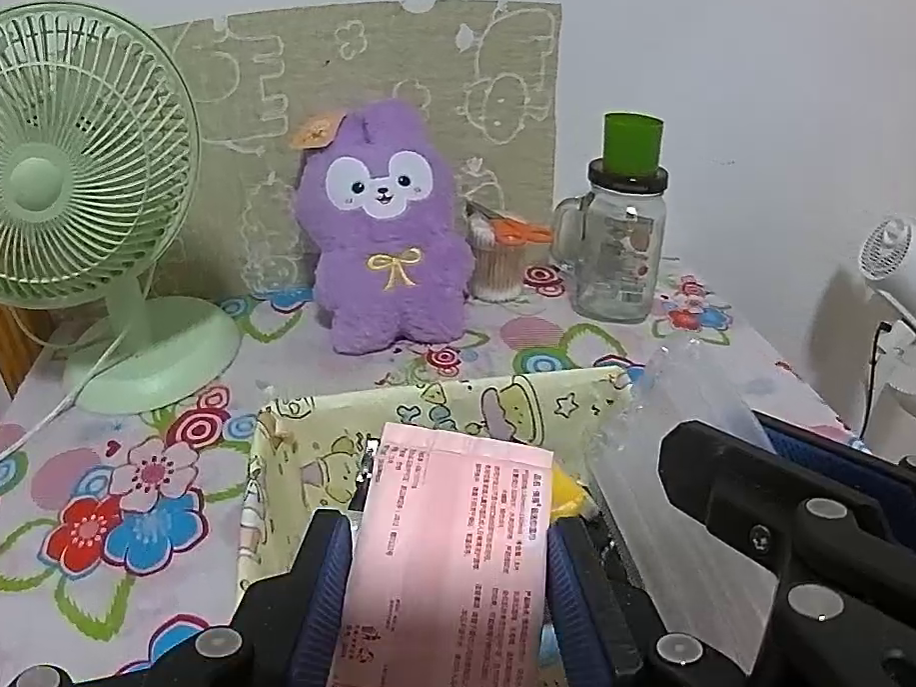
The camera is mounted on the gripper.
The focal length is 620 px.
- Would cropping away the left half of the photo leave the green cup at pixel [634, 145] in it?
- yes
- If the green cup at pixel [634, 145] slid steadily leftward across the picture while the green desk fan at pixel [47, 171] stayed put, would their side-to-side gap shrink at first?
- yes
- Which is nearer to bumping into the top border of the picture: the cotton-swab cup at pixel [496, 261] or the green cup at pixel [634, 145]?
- the green cup
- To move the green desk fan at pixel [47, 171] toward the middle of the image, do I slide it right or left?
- right
